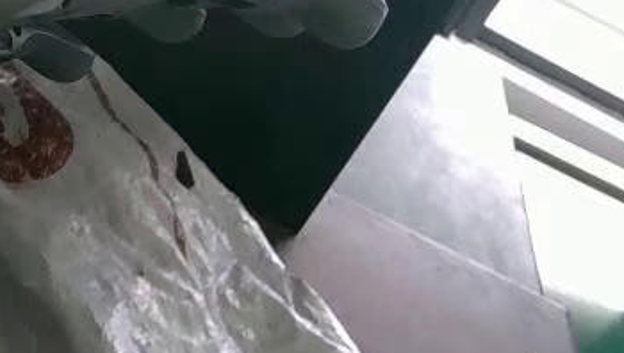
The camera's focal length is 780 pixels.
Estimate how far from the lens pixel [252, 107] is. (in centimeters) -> 33.2
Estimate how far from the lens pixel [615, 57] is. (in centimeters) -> 297.8
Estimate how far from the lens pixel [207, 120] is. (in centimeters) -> 33.6
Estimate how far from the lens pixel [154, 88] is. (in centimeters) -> 33.0
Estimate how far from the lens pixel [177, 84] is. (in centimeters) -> 32.8
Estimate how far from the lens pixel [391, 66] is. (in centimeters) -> 31.7
